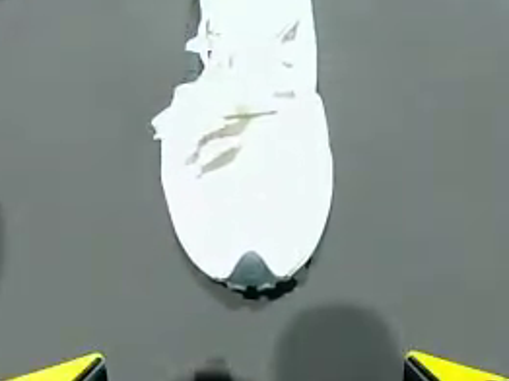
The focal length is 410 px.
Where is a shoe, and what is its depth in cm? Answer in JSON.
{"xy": [243, 127], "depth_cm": 21.2}
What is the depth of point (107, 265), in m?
0.256
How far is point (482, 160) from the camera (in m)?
0.281
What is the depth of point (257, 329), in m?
0.238
